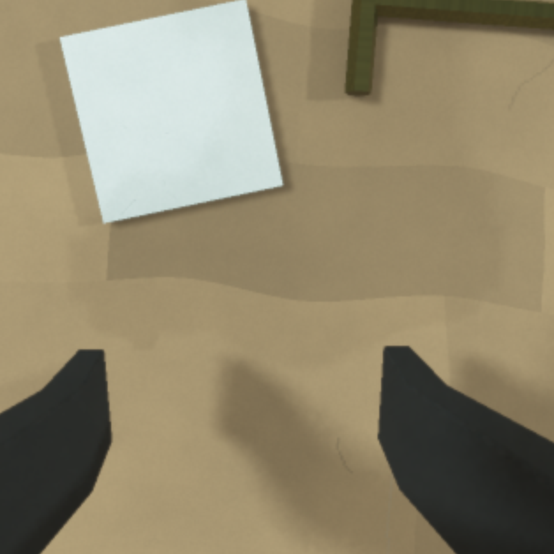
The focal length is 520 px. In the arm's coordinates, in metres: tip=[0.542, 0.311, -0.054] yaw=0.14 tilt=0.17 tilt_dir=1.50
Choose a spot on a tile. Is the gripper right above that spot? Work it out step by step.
Tile: pixel (172, 110)
Where the gripper would land: (239, 346)
Offset right in the picture ≈ -0.017 m
Offset up in the picture ≈ 0.064 m
Picture right, in the arm's axes = (cos(yaw), sin(yaw)) = (cos(0.14), sin(0.14)) = (0.990, 0.140)
Picture up, in the arm's axes = (-sin(yaw), cos(yaw)) = (-0.140, 0.990)
Move = offset right × picture right + offset up × picture up = -0.017 × (0.990, 0.140) + 0.064 × (-0.140, 0.990) = (-0.026, 0.061) m
Goal = tip + move = (0.542, 0.311) + (-0.026, 0.061) = (0.516, 0.372) m
Distance to move = √((-0.026)² + 0.061²) = 0.066 m
Lined up (within 0.02 m)? 0.066 ≥ 0.02, so no
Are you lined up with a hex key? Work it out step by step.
Hex key: pixel (457, 11)
Where the gripper would land: (239, 346)
Offset right in the picture ≈ 0.057 m
Offset up in the picture ≈ 0.089 m
Picture right, in the arm's axes = (cos(yaw), sin(yaw)) = (cos(0.14), sin(0.14)) = (0.990, 0.140)
Picture up, in the arm's axes = (-sin(yaw), cos(yaw)) = (-0.140, 0.990)
Move = offset right × picture right + offset up × picture up = 0.057 × (0.990, 0.140) + 0.089 × (-0.140, 0.990) = (0.044, 0.096) m
Goal = tip + move = (0.542, 0.311) + (0.044, 0.096) = (0.586, 0.407) m
Distance to move = √(0.044² + 0.096²) = 0.106 m
Lined up (within 0.02 m)? 0.106 ≥ 0.02, so no
